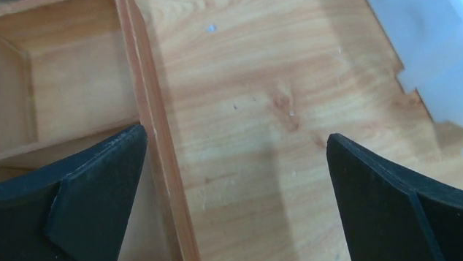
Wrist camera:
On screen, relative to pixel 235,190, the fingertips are higher.
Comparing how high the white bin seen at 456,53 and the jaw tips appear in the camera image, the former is higher.
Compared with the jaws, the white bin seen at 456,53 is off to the right.
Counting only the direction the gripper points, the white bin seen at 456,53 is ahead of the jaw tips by 4.1cm.
